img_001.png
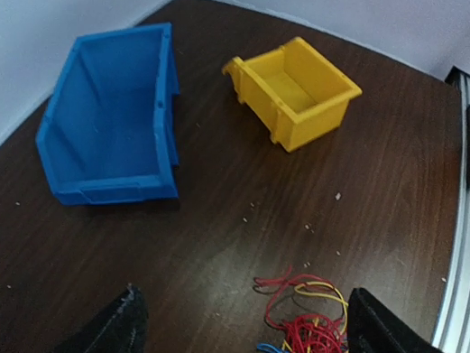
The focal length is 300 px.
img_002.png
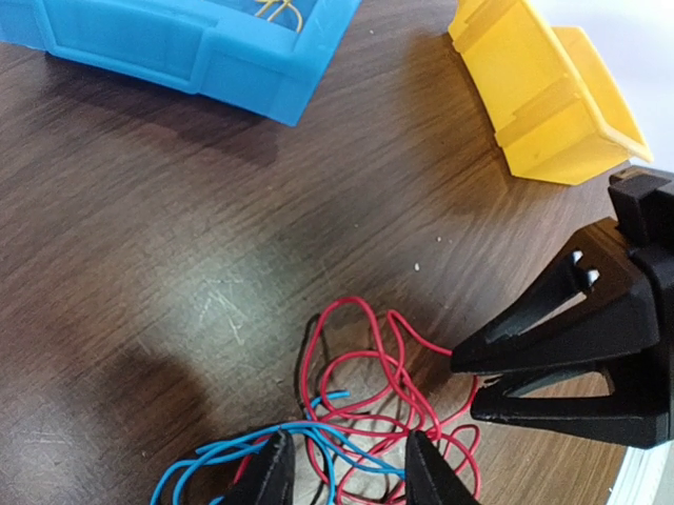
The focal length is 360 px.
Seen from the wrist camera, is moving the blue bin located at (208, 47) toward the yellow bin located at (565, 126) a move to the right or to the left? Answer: right
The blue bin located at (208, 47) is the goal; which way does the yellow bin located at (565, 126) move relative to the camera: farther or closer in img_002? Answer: closer
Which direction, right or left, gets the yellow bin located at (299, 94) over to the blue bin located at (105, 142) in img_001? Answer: left
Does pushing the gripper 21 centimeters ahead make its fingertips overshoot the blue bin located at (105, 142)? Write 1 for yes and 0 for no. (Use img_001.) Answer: 0
